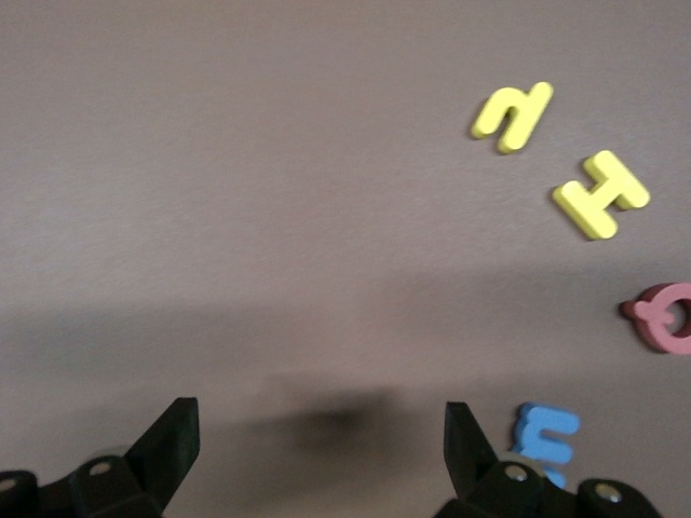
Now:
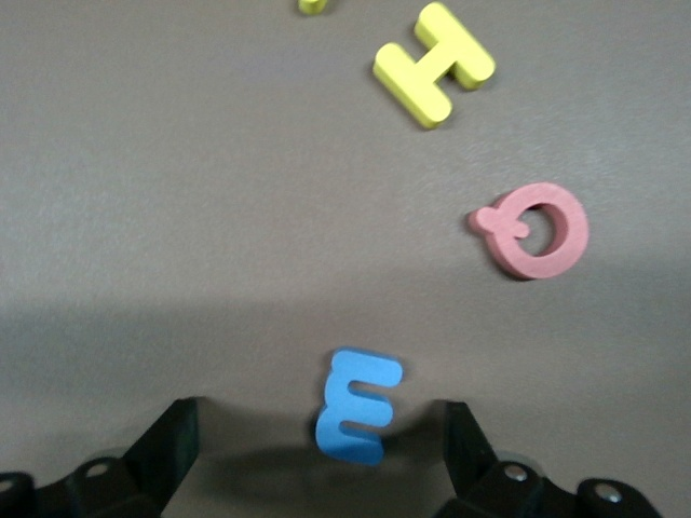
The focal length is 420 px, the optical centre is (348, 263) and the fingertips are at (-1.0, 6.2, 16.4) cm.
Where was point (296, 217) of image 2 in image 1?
[489, 301]
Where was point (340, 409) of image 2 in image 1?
[533, 450]
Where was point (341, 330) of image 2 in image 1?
[528, 389]
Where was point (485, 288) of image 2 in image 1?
[634, 359]
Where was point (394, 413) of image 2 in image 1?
[572, 455]
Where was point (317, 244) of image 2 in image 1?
[508, 323]
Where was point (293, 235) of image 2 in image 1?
[489, 316]
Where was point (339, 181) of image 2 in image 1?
[523, 277]
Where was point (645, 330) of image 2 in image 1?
out of view
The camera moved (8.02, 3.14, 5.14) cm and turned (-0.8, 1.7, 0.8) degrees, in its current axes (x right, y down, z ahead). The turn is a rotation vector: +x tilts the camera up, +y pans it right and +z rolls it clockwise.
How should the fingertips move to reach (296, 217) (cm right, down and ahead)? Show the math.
Same point in image 1: (489, 301)
Lens distortion: small
Corrected for the turn = (489, 301) rotated by (0.8, -1.7, -0.8) degrees = (476, 293)
Shift in x = 476 - 296 = 180 px
Pixels from centre = 476 - 348 = 128 px
Depth = (focal length · move right - pixels from centre · move ahead) / shift = (420 · 8.02 - 128 · 5.14) / 180 = (3368.4 - 657.92) / 180 = 2710.48 / 180 = 15.1 cm
Right of the camera = (x - centre x) · depth / focal length = (296 - 348) · 15.1 / 420 = -1.9 cm
Down from the camera = (y - centre y) · depth / focal length = (217 - 263) · 15.1 / 420 = -1.7 cm
Offset = (right, down, depth) - fingertips = (-1.9, -1.7, 15.1) - (-1.0, 6.2, 16.4) = (-0.9, -7.9, -1.3) cm
If I closed now, would that point be between the fingertips? no
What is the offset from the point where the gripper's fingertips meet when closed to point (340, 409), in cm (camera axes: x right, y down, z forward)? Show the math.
Same point in image 1: (533, 450)
Lens distortion: small
Corrected for the turn = (533, 450) rotated by (0.8, -1.7, -0.8) degrees = (520, 438)
Shift in x = 520 - 340 = 180 px
Pixels from centre = 520 - 348 = 172 px
Depth = (focal length · move right - pixels from centre · move ahead) / shift = (420 · 8.02 - 172 · 5.14) / 180 = (3368.4 - 884.08) / 180 = 2484.32 / 180 = 13.8 cm
Right of the camera = (x - centre x) · depth / focal length = (340 - 348) · 13.8 / 420 = -0.3 cm
Down from the camera = (y - centre y) · depth / focal length = (409 - 263) · 13.8 / 420 = 4.8 cm
Offset = (right, down, depth) - fingertips = (-0.3, 4.8, 13.8) - (-1.0, 6.2, 16.4) = (0.7, -1.4, -2.6) cm
If I closed now, would that point be between the fingertips? maybe
